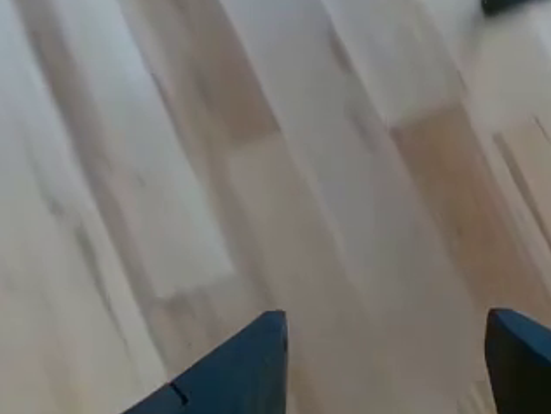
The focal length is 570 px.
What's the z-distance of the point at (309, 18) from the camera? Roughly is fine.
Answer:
Somewhere near 0.27 m.
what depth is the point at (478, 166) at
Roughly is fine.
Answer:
About 0.25 m from the camera.
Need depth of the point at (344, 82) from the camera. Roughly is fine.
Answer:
The camera is 0.26 m from the point at (344, 82).
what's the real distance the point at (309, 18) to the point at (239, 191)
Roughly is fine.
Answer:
The distance is about 0.09 m.
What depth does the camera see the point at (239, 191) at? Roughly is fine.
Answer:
The camera is 0.26 m from the point at (239, 191).
